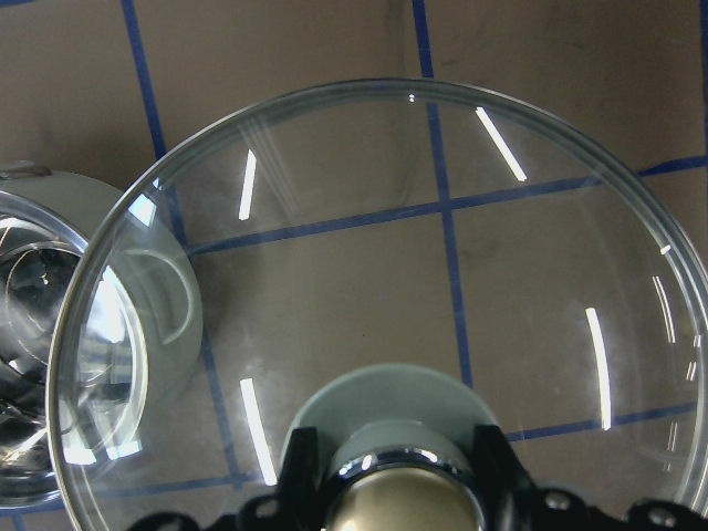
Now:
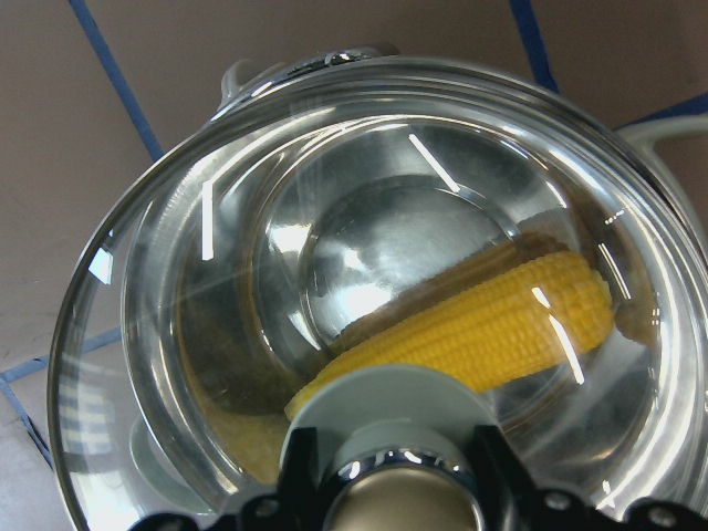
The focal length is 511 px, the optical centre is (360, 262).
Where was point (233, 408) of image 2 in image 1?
out of view
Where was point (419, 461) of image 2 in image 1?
moved
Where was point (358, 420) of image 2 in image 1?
moved
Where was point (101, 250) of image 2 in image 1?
out of view
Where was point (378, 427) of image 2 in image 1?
moved
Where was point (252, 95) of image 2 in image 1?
out of view
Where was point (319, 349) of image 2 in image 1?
out of view
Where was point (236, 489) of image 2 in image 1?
out of view
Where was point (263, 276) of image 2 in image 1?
out of view
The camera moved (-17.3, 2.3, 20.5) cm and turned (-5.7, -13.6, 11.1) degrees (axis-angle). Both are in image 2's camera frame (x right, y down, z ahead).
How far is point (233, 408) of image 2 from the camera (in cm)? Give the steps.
In image 1: out of view, so can't triangulate
Depth by eye ≈ 25.7 cm
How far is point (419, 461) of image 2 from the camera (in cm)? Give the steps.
In image 1: it moved, so can't triangulate
Depth by eye ≈ 13.1 cm
